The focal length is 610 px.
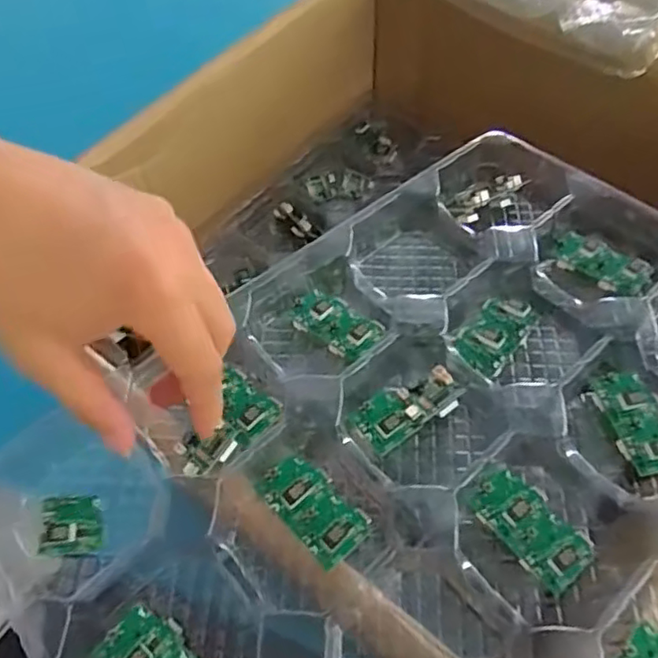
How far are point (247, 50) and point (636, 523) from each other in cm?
43.5

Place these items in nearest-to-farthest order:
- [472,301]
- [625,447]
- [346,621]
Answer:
[346,621] → [625,447] → [472,301]

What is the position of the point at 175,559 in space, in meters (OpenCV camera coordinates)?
(-0.075, 0.113, 0.301)

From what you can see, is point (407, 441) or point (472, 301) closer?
point (407, 441)

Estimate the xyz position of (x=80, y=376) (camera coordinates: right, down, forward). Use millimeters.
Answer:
(-94, 18, 233)

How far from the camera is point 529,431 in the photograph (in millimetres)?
330

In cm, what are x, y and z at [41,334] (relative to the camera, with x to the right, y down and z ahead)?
(-10.5, 0.2, 22.4)

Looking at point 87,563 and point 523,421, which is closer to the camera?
point 87,563

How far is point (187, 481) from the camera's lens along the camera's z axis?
0.316 metres

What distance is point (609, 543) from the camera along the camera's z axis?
0.974ft

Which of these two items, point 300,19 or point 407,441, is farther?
point 300,19

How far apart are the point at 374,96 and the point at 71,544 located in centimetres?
54.4

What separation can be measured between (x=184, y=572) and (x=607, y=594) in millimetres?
200

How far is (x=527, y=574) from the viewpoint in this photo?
29.1cm

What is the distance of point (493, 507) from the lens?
301 millimetres

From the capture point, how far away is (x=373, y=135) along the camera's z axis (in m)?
0.647

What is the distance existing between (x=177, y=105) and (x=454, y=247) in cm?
24.2

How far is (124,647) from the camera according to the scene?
0.913 feet

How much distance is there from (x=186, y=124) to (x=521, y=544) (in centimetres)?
39.3

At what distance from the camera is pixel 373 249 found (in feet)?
1.346

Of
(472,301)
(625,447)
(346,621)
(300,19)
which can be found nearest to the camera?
(346,621)

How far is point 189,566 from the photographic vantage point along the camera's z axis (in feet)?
0.981

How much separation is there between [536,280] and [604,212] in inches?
3.09
